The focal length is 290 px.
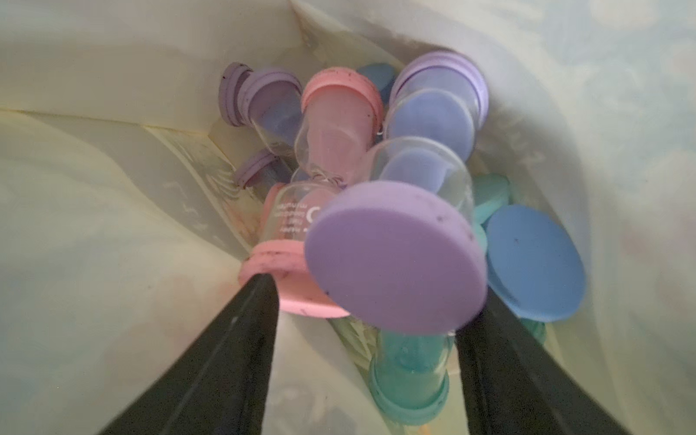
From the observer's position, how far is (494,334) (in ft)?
0.237

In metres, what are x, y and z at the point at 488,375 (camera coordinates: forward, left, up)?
(0.074, -0.036, -0.038)

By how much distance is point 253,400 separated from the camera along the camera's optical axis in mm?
82

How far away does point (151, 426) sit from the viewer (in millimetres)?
50

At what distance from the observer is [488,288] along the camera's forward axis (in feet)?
0.276

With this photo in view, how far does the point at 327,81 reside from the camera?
0.150m

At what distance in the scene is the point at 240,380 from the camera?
7.5 cm

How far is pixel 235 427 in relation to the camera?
7.4 cm

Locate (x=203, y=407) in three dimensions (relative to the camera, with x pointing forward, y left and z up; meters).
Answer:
(0.059, 0.029, -0.035)

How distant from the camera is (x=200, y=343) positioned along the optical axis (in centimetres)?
6.7

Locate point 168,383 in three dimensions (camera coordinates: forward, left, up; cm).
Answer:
(5.8, 3.5, -3.0)

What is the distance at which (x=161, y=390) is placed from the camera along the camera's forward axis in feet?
0.186
